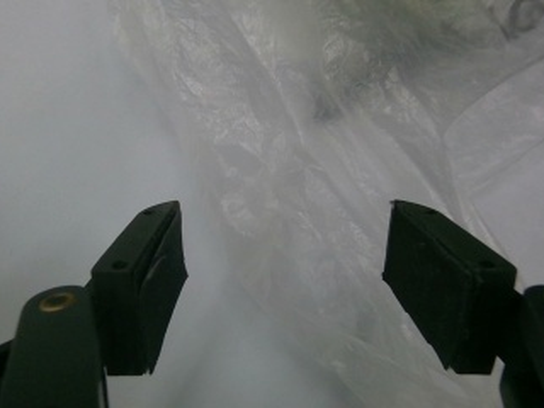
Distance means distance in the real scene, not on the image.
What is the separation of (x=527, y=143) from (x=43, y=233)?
279 millimetres

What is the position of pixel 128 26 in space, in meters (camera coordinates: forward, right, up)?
(0.218, -0.087, 0.108)

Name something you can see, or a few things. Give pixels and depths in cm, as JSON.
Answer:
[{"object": "bag", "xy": [298, 211], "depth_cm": 19.3}]

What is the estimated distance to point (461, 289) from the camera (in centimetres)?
7.3

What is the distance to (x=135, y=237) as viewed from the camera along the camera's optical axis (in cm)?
7.9

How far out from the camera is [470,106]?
0.236 metres

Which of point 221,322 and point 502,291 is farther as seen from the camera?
point 221,322

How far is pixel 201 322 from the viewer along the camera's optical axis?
0.546ft

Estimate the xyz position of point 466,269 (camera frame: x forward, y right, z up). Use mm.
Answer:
(73, 37, -13)

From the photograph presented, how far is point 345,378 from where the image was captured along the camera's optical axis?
168 millimetres

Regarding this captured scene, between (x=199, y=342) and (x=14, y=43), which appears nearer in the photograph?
(x=199, y=342)

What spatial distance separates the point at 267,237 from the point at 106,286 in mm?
122

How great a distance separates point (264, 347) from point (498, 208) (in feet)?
0.503

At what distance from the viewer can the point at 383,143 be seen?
0.709 ft

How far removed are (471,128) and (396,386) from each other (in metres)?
0.157

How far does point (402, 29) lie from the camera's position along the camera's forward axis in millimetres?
246

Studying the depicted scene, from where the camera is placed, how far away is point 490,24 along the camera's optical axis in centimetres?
25.9

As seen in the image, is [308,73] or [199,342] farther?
[308,73]
